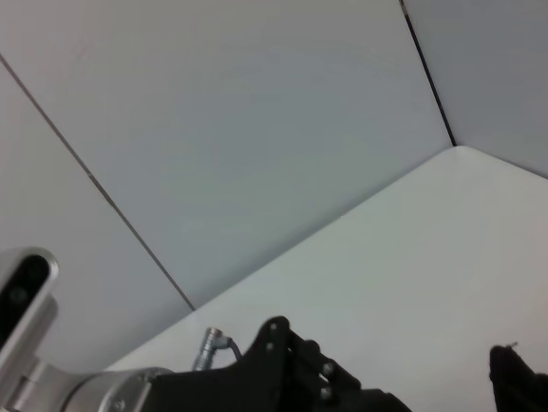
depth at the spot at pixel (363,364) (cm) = 54
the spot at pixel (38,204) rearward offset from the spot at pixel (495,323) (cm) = 14
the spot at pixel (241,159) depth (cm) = 70
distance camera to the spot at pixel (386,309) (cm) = 58
